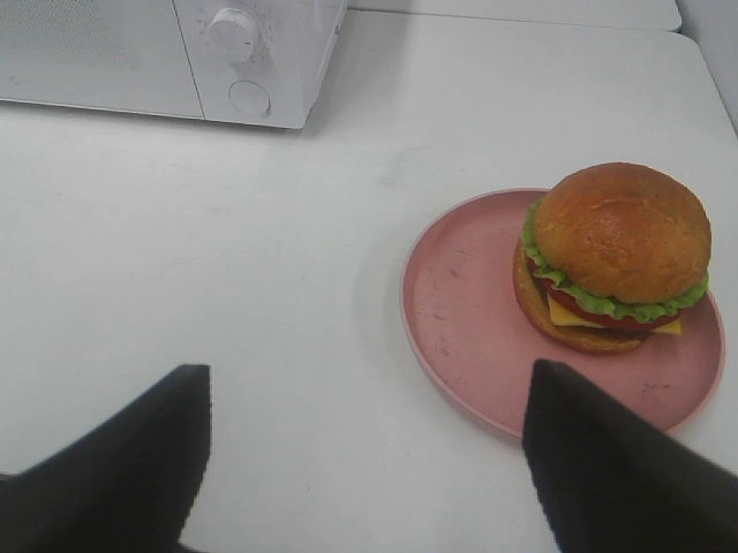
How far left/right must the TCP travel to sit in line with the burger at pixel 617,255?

right by 150 mm

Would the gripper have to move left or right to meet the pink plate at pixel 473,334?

right

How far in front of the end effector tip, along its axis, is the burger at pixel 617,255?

about 212 mm

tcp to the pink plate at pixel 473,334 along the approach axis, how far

about 253 mm

